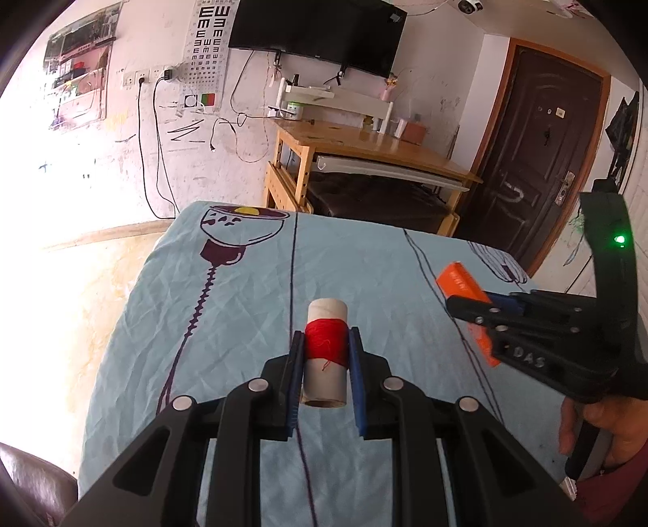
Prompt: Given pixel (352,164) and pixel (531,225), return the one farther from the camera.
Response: Pixel (531,225)

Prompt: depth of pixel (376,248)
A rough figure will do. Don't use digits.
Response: Twenty-nine centimetres

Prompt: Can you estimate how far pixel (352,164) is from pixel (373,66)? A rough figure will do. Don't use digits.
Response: Eighty-six centimetres

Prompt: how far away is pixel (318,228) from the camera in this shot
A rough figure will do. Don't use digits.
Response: Thirty centimetres

